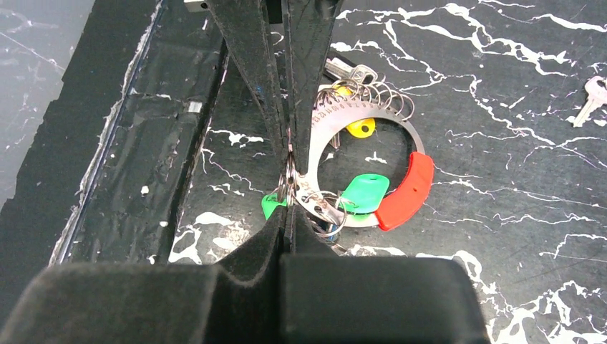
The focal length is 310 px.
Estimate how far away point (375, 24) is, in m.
0.267
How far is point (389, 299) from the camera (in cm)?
3.1
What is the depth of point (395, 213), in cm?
17.3
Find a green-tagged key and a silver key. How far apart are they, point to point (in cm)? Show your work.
Green-tagged key: pixel (367, 188), depth ≈ 17.6 cm
Silver key: pixel (590, 87), depth ≈ 25.1 cm
Offset across the image ≈ 21.4 cm
Depth offset = 25.1 - 17.6 = 7.5 cm
Distance = √(offset across the image² + depth offset²) = √(21.4² + 7.5²) = 22.7 cm
